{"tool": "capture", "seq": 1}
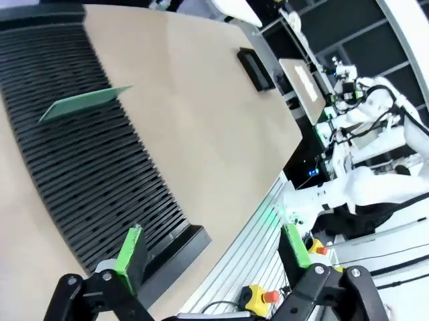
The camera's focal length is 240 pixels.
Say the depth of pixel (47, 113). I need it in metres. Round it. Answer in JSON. {"answer_m": 0.24}
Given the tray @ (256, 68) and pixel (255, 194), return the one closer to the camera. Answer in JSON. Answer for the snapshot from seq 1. {"answer": "pixel (255, 194)"}
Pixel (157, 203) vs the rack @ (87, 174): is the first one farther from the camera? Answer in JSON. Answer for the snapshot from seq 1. {"answer": true}
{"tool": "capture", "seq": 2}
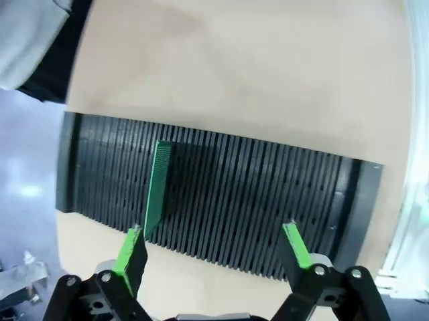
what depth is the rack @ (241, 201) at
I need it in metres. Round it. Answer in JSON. {"answer_m": 0.31}
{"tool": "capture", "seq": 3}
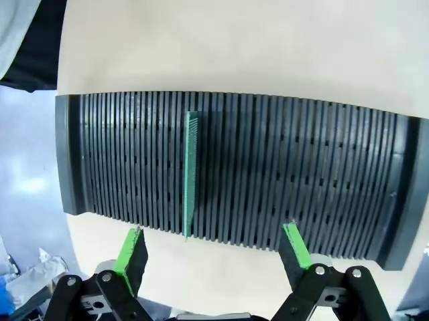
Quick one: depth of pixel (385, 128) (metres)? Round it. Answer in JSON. {"answer_m": 0.21}
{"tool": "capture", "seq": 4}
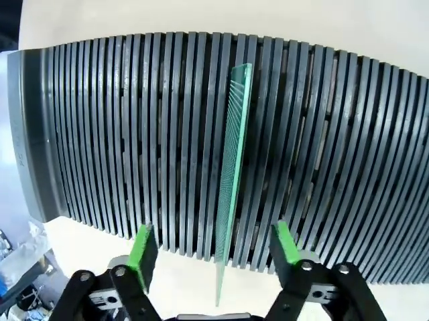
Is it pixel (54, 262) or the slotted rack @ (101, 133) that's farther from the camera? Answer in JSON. {"answer": "pixel (54, 262)"}
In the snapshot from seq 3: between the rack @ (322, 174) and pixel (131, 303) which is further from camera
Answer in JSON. {"answer": "rack @ (322, 174)"}
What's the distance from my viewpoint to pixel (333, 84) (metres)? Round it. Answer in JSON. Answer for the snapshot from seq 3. {"answer_m": 0.24}
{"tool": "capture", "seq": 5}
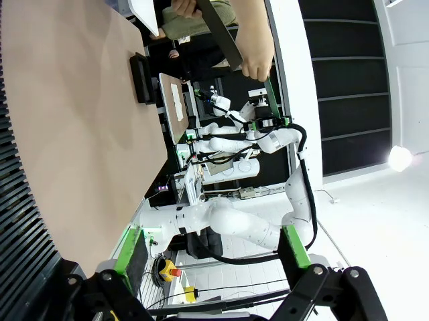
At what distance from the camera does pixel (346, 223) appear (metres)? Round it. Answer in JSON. {"answer_m": 3.55}
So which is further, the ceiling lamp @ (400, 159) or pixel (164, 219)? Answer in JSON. {"answer": "ceiling lamp @ (400, 159)"}
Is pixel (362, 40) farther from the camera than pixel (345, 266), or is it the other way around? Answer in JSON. {"answer": "pixel (362, 40)"}
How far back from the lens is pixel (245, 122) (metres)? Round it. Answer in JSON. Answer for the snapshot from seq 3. {"answer_m": 0.26}
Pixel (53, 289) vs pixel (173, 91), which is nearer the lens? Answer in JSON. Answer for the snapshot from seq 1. {"answer": "pixel (53, 289)"}
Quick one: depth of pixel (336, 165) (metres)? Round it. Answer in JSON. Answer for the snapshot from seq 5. {"answer_m": 5.02}
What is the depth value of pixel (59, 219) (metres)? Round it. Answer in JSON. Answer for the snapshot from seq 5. {"answer_m": 0.30}
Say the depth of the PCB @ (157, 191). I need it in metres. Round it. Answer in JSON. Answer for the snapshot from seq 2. {"answer_m": 0.31}
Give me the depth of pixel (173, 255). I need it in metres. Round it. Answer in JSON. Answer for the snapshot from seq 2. {"answer_m": 0.35}
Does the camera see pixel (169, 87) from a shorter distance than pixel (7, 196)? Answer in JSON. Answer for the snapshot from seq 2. {"answer": true}
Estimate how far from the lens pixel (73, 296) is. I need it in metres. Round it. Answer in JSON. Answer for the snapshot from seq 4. {"answer_m": 0.09}
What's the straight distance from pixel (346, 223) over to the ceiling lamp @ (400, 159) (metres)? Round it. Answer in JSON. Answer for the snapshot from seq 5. {"answer_m": 1.59}
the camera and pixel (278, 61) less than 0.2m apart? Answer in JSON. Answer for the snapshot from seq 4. {"answer": true}
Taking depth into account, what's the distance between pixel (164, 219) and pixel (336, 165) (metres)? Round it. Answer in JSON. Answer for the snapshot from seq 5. {"answer_m": 5.05}
